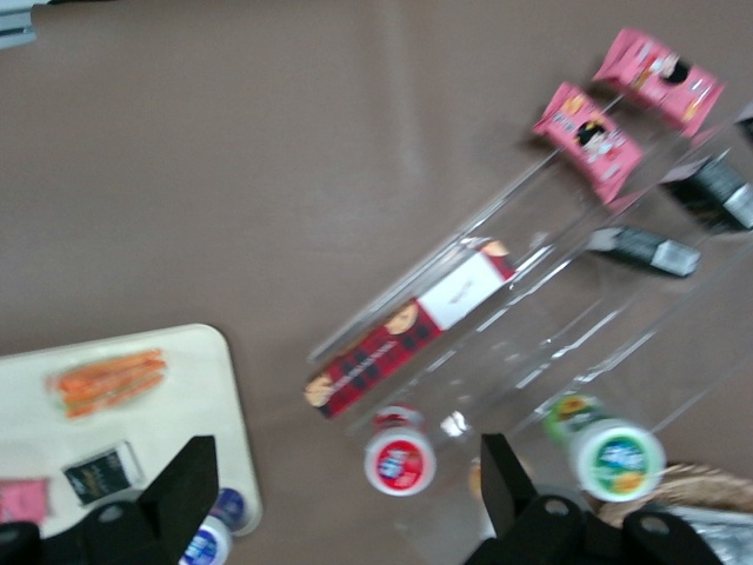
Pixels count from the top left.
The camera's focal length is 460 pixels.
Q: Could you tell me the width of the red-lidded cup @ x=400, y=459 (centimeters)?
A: The red-lidded cup @ x=400, y=459: about 6 centimeters.
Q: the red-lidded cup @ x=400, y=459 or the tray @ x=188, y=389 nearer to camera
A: The red-lidded cup, it seems.
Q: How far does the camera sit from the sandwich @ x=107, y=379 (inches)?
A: Depth: 19 inches.
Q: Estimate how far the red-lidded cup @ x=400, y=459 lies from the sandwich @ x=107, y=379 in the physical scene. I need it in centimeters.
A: I'd say 34 centimeters.
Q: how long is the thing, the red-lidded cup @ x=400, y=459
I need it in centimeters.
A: 8 centimeters.
